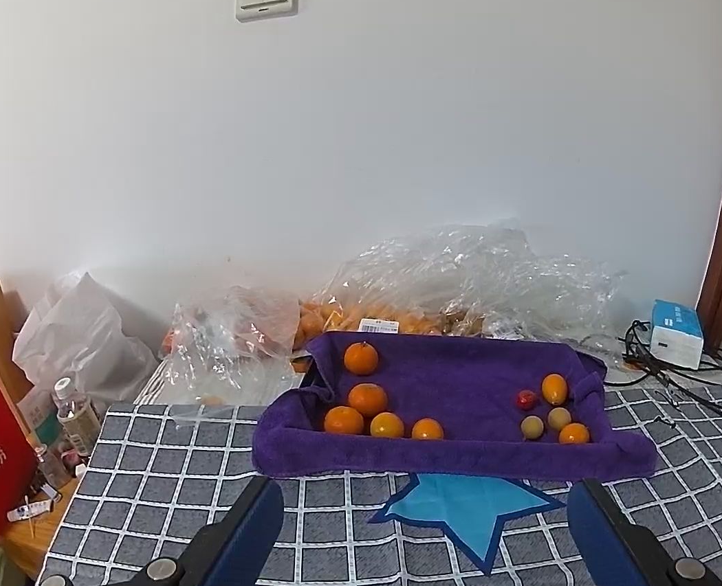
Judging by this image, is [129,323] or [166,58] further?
[129,323]

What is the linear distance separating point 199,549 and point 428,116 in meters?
0.601

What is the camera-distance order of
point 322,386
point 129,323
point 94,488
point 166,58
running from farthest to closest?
point 129,323 > point 166,58 > point 322,386 > point 94,488

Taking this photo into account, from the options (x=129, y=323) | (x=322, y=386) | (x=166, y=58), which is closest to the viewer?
(x=322, y=386)

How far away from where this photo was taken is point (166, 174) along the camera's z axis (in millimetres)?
616

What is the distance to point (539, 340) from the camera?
0.551 metres

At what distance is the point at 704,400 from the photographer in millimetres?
426

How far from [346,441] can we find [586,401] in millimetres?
268

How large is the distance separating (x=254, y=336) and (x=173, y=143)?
34.6 cm

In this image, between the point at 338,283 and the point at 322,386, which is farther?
the point at 338,283

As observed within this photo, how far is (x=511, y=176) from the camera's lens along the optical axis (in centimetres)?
59.7

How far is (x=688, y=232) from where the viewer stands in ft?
1.954

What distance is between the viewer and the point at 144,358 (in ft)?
2.155

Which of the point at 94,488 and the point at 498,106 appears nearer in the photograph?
the point at 94,488

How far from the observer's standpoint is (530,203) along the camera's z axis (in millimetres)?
609

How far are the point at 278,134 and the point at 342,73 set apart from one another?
5.00 inches

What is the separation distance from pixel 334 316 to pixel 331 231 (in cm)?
13.3

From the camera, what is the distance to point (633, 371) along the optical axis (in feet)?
1.687

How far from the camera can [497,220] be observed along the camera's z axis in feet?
2.048

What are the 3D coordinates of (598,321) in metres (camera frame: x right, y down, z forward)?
(0.366, 0.035, 0.583)

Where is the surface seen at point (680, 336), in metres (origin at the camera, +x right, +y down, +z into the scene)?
(0.477, 0.046, 0.504)

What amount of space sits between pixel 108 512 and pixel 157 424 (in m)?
0.124

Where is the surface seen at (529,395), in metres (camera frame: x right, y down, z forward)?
(0.188, 0.112, 0.438)
